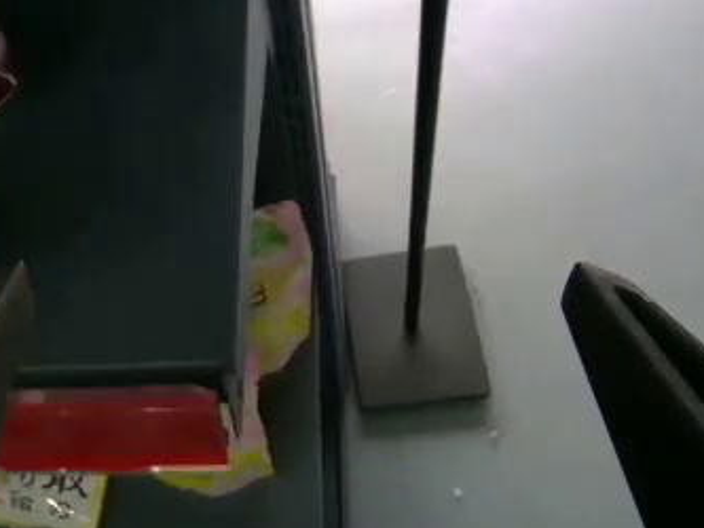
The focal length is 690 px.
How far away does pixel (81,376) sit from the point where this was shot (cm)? 24.1 centimetres
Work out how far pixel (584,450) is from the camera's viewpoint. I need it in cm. 119.1 centimetres
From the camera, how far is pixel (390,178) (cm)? 143.0 centimetres
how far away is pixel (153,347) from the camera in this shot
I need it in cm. 24.4 centimetres
